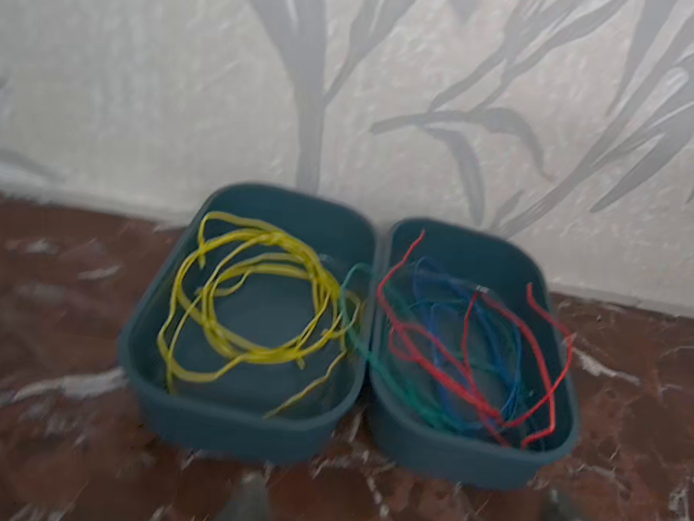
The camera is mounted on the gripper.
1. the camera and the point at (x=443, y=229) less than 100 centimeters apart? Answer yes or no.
Yes.
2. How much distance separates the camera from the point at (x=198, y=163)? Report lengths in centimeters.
55.3 centimeters.
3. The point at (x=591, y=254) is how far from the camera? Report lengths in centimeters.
61.5 centimeters.
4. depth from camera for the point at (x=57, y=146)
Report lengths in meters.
0.546 meters.
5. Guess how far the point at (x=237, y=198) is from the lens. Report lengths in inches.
19.7 inches.
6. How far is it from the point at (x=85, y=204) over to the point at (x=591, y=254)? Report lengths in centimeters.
58.3 centimeters.
